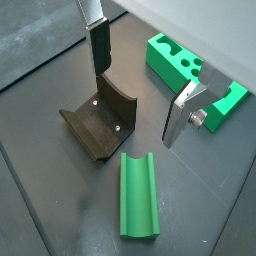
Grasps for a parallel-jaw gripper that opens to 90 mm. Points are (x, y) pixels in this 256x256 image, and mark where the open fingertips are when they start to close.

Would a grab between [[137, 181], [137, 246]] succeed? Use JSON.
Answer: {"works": false, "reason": "finger_hits_object"}

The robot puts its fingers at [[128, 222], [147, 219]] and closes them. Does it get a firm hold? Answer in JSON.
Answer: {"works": false, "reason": "too_narrow"}

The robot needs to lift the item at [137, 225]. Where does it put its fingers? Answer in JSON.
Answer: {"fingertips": [[114, 196], [159, 196]]}

